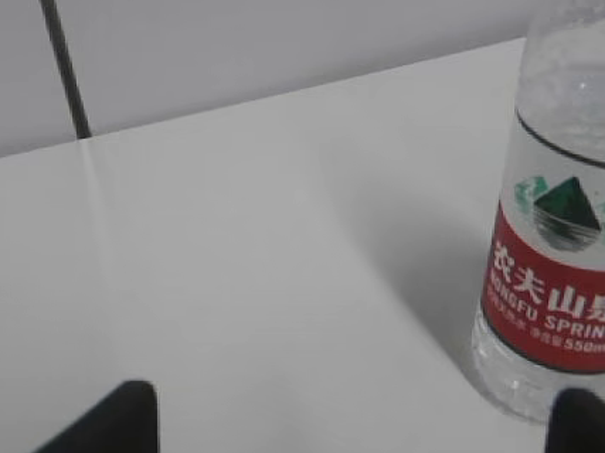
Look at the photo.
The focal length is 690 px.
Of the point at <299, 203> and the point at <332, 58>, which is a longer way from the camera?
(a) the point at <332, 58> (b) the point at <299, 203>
(a) the point at <332, 58>

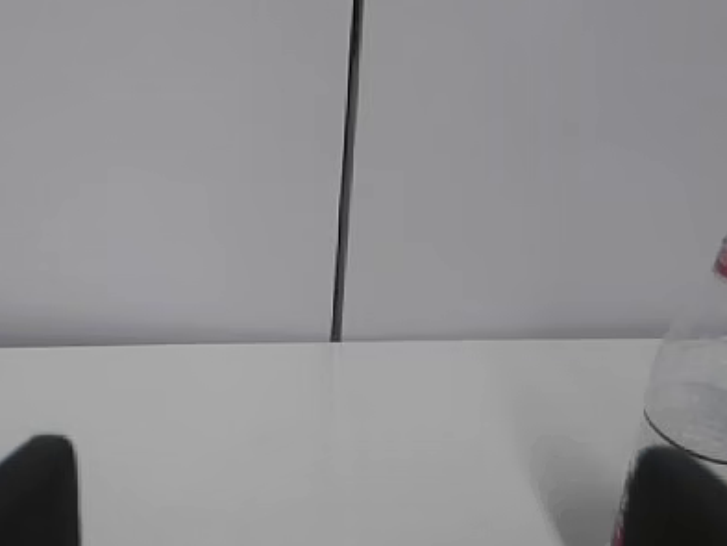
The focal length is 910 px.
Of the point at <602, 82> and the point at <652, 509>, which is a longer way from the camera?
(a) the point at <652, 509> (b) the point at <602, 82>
(b) the point at <602, 82>

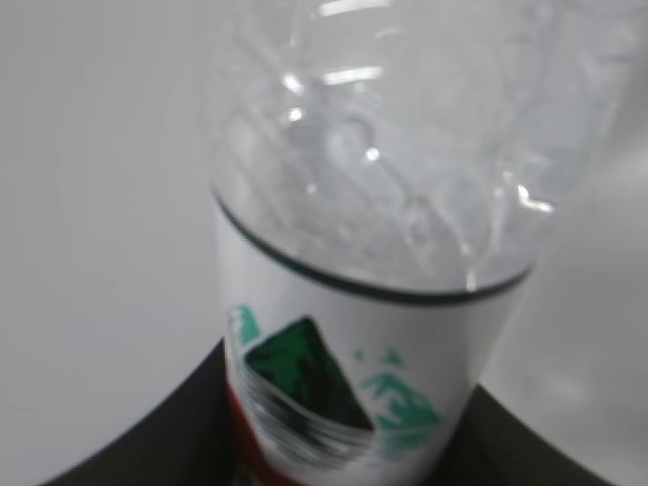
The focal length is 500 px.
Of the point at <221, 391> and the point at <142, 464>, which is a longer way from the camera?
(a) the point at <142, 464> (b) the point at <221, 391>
(b) the point at <221, 391>

